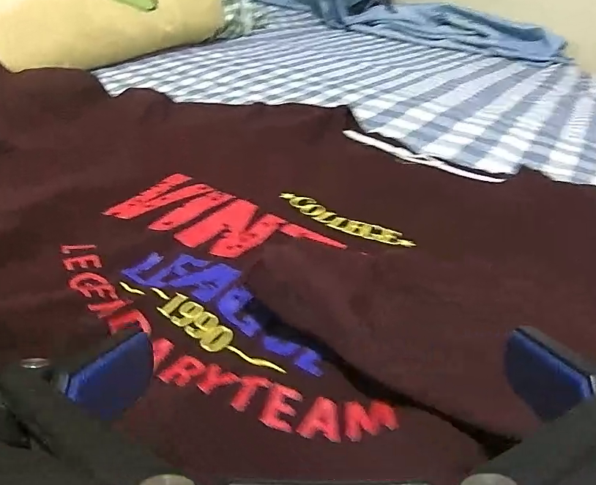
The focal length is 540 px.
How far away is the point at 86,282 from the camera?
0.999ft

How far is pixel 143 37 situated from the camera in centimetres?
81.4

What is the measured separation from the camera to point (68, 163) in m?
0.43

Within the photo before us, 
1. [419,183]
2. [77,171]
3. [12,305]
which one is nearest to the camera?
[12,305]

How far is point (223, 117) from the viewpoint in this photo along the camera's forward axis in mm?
570

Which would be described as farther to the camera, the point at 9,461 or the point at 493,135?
the point at 493,135

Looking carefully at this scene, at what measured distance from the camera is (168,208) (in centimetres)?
39.1

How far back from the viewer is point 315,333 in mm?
271

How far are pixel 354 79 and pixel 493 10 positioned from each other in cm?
69.4

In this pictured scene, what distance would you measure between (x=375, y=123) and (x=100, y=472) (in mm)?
604

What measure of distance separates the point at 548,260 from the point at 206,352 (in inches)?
9.40

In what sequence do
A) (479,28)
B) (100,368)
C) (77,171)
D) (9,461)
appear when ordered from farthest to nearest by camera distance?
(479,28) > (77,171) > (100,368) > (9,461)

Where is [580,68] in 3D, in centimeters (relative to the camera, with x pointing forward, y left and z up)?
(119.3, -70.4, 42.7)

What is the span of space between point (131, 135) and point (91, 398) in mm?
446

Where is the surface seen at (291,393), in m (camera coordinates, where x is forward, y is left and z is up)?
(0.247, 0.004, -0.070)

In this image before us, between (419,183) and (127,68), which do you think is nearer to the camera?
(419,183)

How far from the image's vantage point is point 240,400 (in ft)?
0.78

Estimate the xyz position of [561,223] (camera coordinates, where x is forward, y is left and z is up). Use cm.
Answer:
(40.0, -20.9, 1.2)

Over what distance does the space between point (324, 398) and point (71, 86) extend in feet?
1.59

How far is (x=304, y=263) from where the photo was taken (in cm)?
31.5

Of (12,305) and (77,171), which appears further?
(77,171)

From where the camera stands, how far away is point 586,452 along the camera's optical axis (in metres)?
0.06

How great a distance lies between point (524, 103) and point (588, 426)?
0.83m
